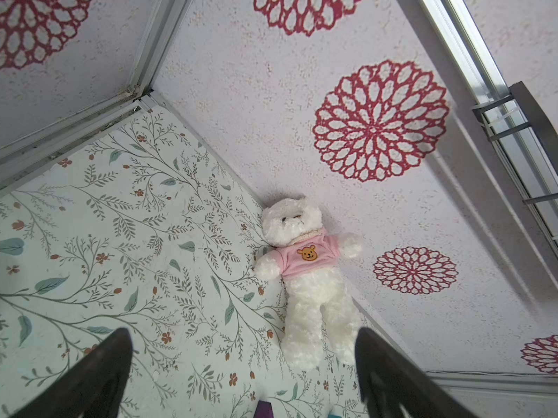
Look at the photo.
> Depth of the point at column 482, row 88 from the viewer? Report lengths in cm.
34.7cm.
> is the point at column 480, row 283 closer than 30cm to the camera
No.
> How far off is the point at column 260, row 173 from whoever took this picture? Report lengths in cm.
55.8cm.
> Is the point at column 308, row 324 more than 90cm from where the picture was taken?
No.
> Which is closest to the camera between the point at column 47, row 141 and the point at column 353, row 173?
The point at column 47, row 141.
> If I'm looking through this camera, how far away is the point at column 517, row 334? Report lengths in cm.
65.5cm.
